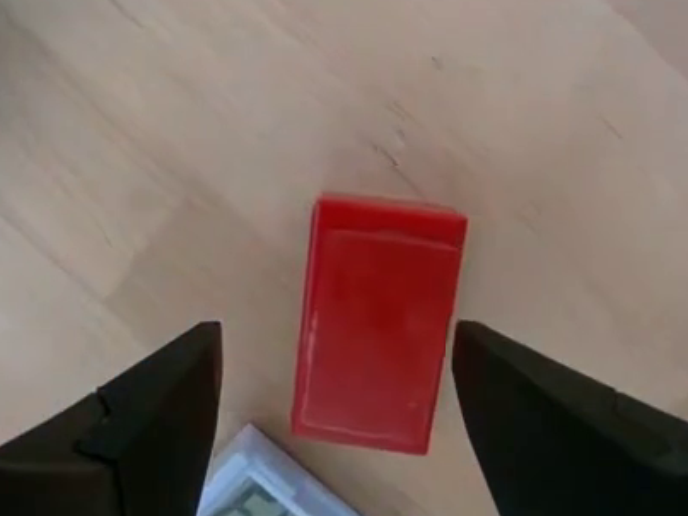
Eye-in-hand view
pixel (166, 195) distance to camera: 14.5 cm
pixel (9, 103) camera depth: 14.1 cm
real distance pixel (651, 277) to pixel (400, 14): 8.8 cm
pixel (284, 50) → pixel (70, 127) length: 6.1 cm
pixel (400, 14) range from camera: 13.2 cm
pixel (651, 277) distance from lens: 14.3 cm
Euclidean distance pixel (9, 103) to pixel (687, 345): 18.7 cm
